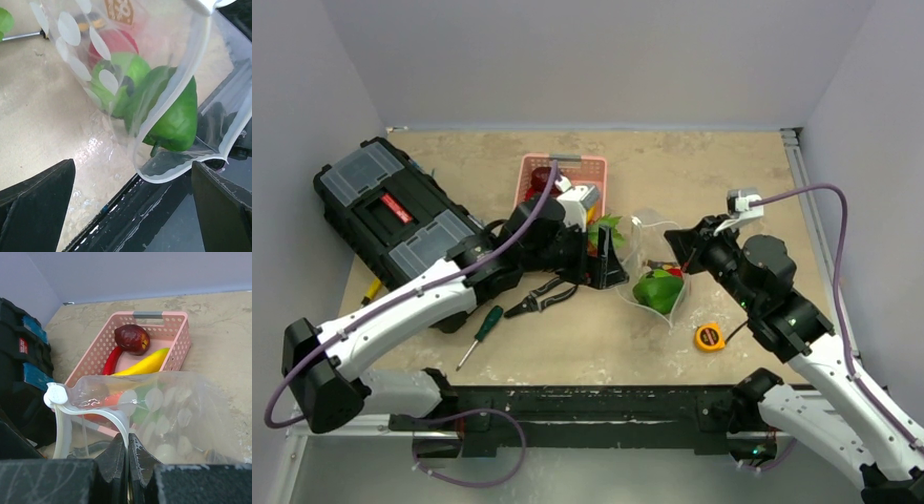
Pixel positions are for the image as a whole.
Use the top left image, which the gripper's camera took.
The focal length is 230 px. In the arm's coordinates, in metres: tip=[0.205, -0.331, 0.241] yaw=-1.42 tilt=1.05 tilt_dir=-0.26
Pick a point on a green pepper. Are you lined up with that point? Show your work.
Green pepper: pixel (175, 117)
Spot straight below the gripper: (49, 152)
Gap right in the picture ~ 0.058 m
Gap up in the picture ~ 0.038 m
Picture right, in the arm's axes = (cos(yaw), sin(yaw)) = (cos(-1.42), sin(-1.42)) = (0.150, -0.989)
Picture up, in the arm's axes = (-sin(yaw), cos(yaw)) = (0.989, 0.150)
Move = gap right * picture right + gap up * picture up = 0.058 * (0.150, -0.989) + 0.038 * (0.989, 0.150) = (0.046, -0.052) m
Goal = tip + move = (0.205, -0.331) + (0.046, -0.052) = (0.251, -0.383) m
Length of the move = sqrt(0.046**2 + (-0.052)**2) = 0.069 m
Lined up (within 0.02 m)? 0.069 >= 0.02, so no
